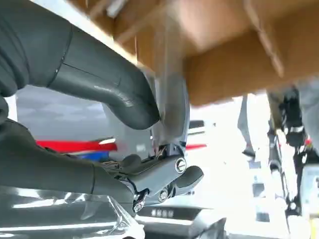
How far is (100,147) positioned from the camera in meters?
1.088

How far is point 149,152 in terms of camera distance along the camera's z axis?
1.205 m

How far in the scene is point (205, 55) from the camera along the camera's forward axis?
0.752ft

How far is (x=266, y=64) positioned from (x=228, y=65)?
0.035 m

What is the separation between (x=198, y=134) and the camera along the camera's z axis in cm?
561.1

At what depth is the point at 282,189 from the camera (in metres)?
1.716

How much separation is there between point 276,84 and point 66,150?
0.936m

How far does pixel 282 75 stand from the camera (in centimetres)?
17.6

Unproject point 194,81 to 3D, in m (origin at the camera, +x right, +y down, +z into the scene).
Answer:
(0.037, -0.041, 0.231)

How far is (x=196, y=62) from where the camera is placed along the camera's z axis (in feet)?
0.769

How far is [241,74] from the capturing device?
19.9 centimetres

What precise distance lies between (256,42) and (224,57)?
3.1 centimetres

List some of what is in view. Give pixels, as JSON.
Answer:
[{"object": "thin pale card", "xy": [172, 95]}]

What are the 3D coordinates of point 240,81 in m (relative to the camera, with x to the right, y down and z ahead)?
(0.074, -0.035, 0.199)
